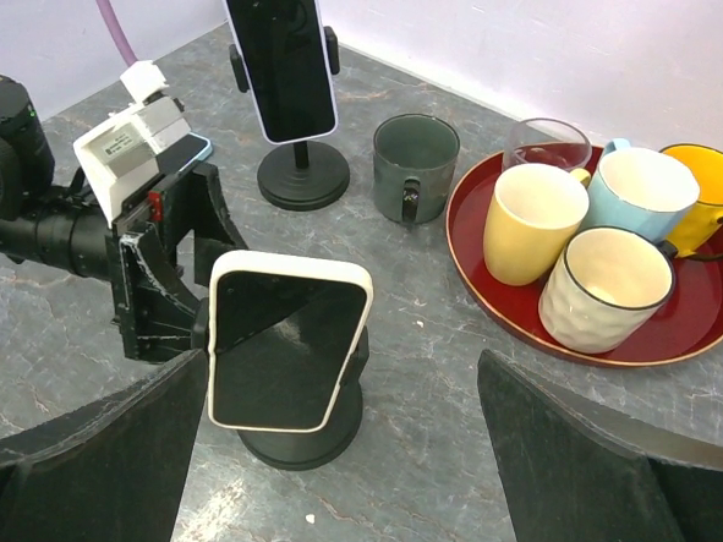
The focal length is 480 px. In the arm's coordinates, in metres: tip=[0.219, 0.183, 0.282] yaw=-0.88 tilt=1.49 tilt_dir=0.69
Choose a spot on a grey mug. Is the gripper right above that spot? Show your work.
Grey mug: at (416, 146)
Where the gripper would land: (352, 526)
Error right in the image ≈ 0.078 m
Error up in the image ≈ 0.375 m
Image right, in the arm's axes = (cos(yaw), sin(yaw)) = (cos(-0.88), sin(-0.88)) = (0.637, -0.771)
Image up, in the arm's axes = (-sin(yaw), cos(yaw)) = (0.771, 0.637)
Move = error right × image right + error up × image up = 0.078 × (0.637, -0.771) + 0.375 × (0.771, 0.637) = (0.339, 0.179) m
Goal = tip + move = (0.219, 0.183) + (0.339, 0.179) = (0.558, 0.362) m
Length of the move = √(0.339² + 0.179²) = 0.383 m
Lined up (within 0.02 m)? 0.383 ≥ 0.02, so no
